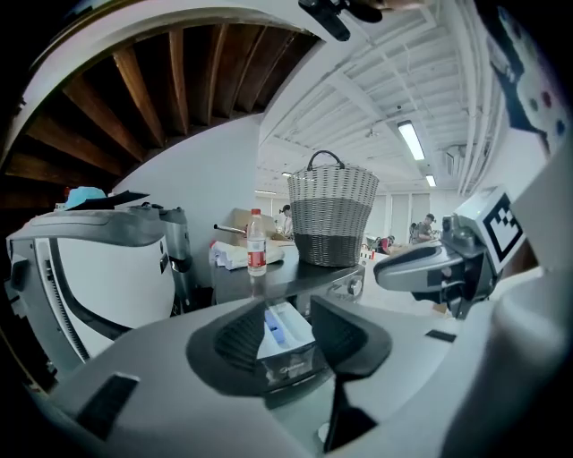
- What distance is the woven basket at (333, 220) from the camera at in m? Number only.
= 0.52
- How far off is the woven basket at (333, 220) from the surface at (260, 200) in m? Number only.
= 4.91
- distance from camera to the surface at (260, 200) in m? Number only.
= 5.16
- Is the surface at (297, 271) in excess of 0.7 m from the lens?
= no
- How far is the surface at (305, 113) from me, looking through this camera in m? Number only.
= 1.61
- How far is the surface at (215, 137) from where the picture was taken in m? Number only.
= 1.32
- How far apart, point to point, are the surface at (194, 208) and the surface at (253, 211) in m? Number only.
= 1.33
